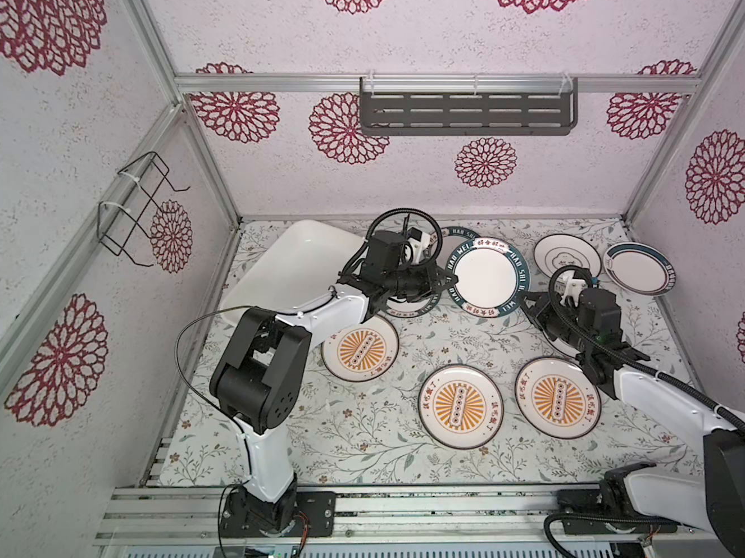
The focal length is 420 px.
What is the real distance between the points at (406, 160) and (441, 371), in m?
0.569
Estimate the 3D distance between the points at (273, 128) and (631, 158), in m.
0.957
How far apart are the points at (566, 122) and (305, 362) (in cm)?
78.3
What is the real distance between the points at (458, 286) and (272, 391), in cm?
47.9
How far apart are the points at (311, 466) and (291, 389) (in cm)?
38.1
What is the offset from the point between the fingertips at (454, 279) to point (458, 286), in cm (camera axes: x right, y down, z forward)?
0.6, 1.4, -1.1
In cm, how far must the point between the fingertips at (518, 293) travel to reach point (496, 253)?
10.1
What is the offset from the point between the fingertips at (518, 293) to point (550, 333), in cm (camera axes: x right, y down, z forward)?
4.0, 6.7, -8.5
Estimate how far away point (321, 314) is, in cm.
58.7
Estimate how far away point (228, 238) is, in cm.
126.5
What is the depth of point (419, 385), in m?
0.906
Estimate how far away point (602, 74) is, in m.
0.960
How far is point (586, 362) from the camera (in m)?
0.671
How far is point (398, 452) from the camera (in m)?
0.829
